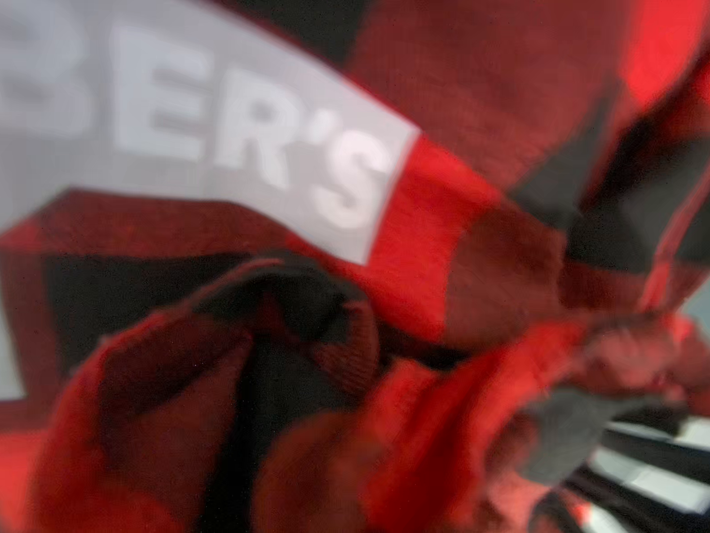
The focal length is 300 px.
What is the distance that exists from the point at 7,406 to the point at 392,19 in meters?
0.111

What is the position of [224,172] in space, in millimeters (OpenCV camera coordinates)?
(-28, -19, 64)

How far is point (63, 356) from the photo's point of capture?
6.7cm

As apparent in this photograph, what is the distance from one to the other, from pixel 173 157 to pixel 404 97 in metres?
0.049

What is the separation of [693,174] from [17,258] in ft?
0.596

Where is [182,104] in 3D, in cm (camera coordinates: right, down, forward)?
(-3.2, -2.8, 5.6)

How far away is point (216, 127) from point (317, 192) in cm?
2.4

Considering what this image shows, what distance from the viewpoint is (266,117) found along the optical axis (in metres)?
0.060

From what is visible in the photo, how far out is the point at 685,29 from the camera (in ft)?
0.253

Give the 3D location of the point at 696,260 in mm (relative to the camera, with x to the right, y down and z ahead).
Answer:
(158, -3, 140)

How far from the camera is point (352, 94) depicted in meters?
0.062

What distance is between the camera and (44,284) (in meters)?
0.060

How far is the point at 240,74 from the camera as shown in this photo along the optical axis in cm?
5.6

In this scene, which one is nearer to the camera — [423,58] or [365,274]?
[423,58]

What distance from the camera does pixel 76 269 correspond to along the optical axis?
6.1 cm

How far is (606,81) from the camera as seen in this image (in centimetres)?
7.6

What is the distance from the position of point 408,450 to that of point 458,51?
83 mm

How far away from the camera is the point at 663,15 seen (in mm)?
73

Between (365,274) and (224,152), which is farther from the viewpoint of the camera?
(365,274)
